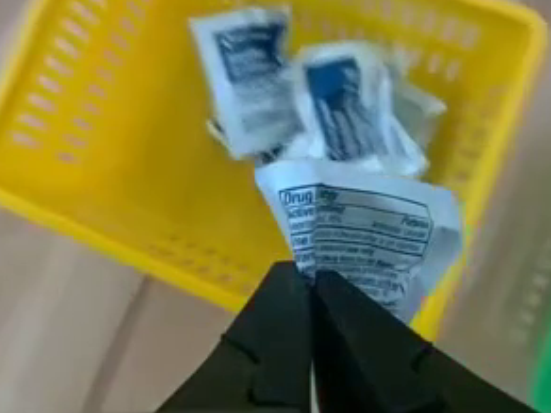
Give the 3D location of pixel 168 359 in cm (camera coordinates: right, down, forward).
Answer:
(-4.1, 5.9, 23.6)

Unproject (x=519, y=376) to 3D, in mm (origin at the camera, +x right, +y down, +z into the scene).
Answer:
(87, 61, 222)

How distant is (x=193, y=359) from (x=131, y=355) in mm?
25

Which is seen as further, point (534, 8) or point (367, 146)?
point (534, 8)

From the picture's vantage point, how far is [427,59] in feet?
0.714

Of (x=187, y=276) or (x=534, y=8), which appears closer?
(x=187, y=276)

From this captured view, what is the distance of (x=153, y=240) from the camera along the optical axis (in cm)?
21.2

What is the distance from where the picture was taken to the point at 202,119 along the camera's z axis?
0.796ft

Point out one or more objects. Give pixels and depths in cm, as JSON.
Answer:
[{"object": "white-grey sachet", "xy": [367, 229], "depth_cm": 10.7}, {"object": "yellow tray", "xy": [57, 127], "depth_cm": 21.9}]

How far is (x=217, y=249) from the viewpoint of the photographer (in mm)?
237

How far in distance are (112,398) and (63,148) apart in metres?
0.098

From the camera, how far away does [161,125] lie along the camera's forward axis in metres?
0.244

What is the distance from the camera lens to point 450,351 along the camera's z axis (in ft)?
0.740

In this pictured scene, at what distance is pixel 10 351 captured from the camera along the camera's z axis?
24.4 centimetres

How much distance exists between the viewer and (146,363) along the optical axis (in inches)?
9.34

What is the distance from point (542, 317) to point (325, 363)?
163 millimetres

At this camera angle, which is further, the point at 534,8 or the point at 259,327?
the point at 534,8
